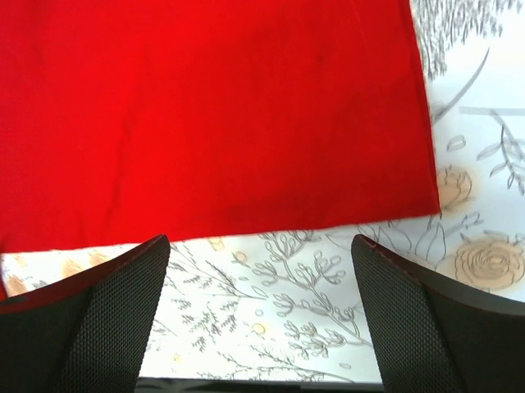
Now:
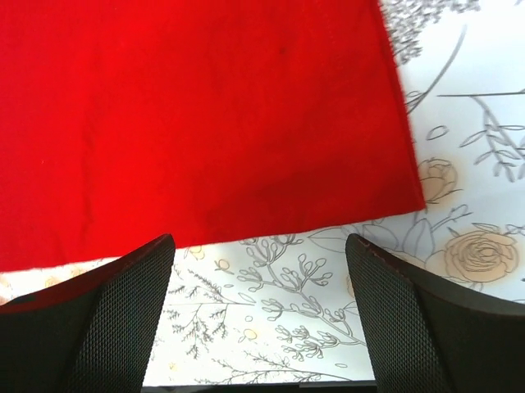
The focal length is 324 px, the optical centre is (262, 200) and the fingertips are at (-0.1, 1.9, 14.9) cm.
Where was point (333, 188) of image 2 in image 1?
[355, 189]
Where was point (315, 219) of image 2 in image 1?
[335, 217]
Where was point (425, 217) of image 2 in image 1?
[439, 222]
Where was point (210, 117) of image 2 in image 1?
[245, 117]
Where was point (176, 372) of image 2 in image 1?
[180, 364]
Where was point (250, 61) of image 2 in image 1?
[289, 67]
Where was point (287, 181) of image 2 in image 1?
[312, 179]
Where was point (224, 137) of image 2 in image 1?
[257, 136]
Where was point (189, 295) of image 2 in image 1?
[203, 286]
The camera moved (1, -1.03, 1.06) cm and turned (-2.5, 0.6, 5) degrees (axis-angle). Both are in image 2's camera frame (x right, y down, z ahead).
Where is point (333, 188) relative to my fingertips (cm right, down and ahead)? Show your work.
In image 1: (355, 189)
Lens distortion: small
Without the rotation = (355, 189) rotated by (2.5, -0.6, -5) degrees = (350, 167)
Disparity in y = 167 − 188 = -21 px
Pixels from centre = 167 − 200 = -33 px
Depth = (focal length × move down − pixels from centre × move ahead) / disparity = (324 × (-1.03) − (-33) × 1.06) / (-21) = (-333.72 − (-34.98)) / (-21) = -298.74 / (-21) = 14.2 cm
Right of the camera = (x − centre x) × depth / focal length = (333 − 262) × 14.2 / 324 = 3.1 cm
Down from the camera = (y − centre y) × depth / focal length = (188 − 200) × 14.2 / 324 = -0.5 cm
From the fingertips = (right, down, depth) − fingertips = (3.1, -0.5, 14.2) − (-0.1, 1.9, 14.9) = (3.2, -2.4, -0.7) cm
Between the fingers? no
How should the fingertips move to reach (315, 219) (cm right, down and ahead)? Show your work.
In image 1: (335, 217)
Lens distortion: small
Without the rotation = (335, 217) rotated by (2.5, -0.6, -5) degrees = (332, 197)
Disparity in y = 197 − 219 = -22 px
Pixels from centre = 197 − 200 = -3 px
Depth = (focal length × move down − pixels from centre × move ahead) / disparity = (324 × (-1.03) − (-3) × 1.06) / (-22) = (-333.72 − (-3.18)) / (-22) = -330.54 / (-22) = 15.0 cm
Right of the camera = (x − centre x) × depth / focal length = (315 − 262) × 15.0 / 324 = 2.5 cm
Down from the camera = (y − centre y) × depth / focal length = (219 − 200) × 15.0 / 324 = 0.9 cm
From the fingertips = (right, down, depth) − fingertips = (2.5, 0.9, 15.0) − (-0.1, 1.9, 14.9) = (2.6, -1.0, 0.1) cm
Between the fingers? maybe
